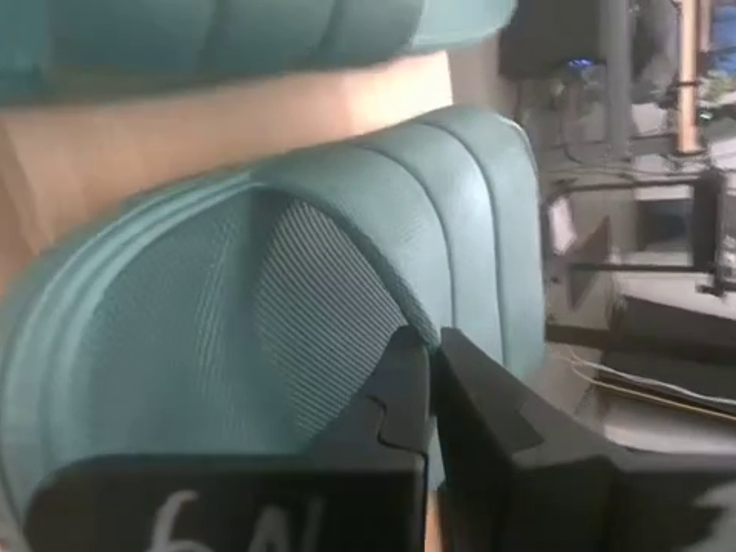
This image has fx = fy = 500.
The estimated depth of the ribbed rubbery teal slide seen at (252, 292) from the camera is 113 millimeters.
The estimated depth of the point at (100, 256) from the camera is 88 millimeters.
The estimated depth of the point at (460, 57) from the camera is 2436 millimeters.
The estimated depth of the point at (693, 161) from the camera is 2921 millimeters.
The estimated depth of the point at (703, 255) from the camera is 2804 millimeters.
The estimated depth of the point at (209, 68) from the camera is 101 millimeters.
